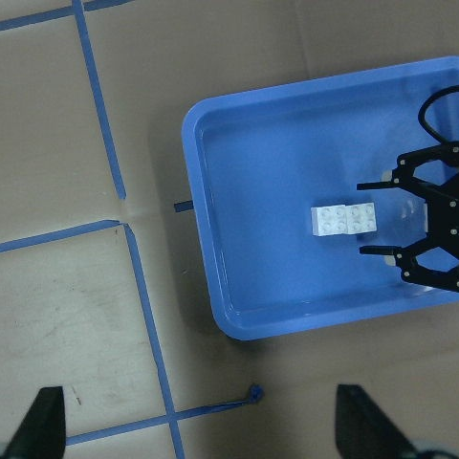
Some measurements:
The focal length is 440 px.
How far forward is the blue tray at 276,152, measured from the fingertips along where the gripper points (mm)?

359 mm

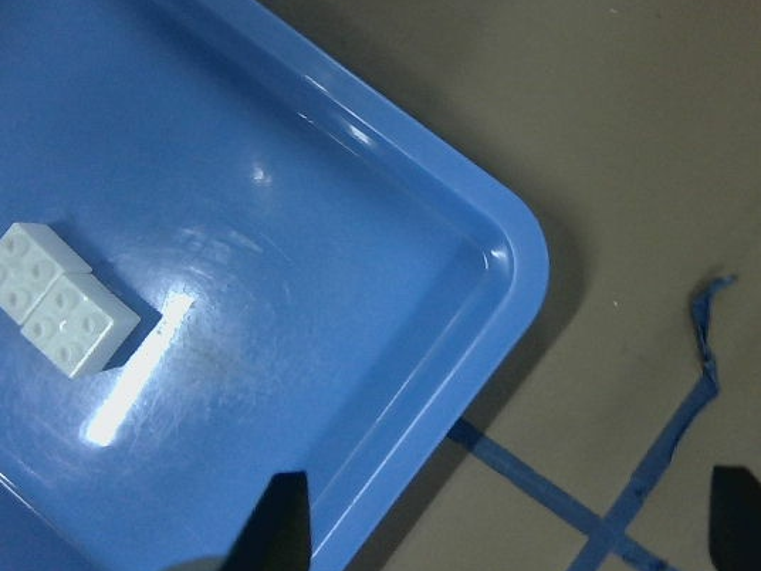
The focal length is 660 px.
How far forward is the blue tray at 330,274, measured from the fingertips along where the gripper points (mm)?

133 mm

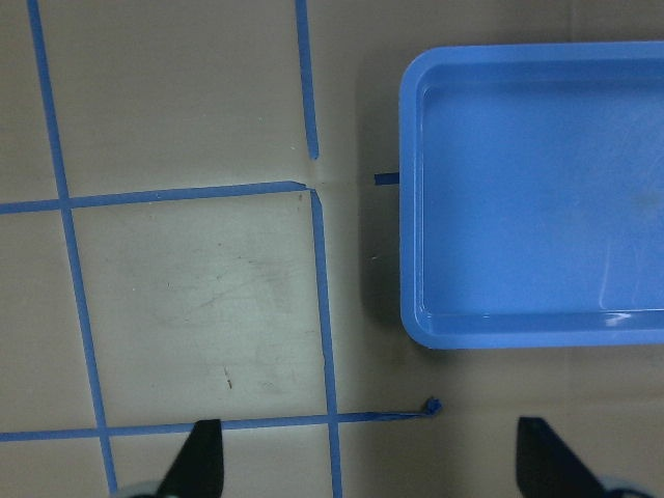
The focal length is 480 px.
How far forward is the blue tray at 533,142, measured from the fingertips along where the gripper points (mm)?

298 mm

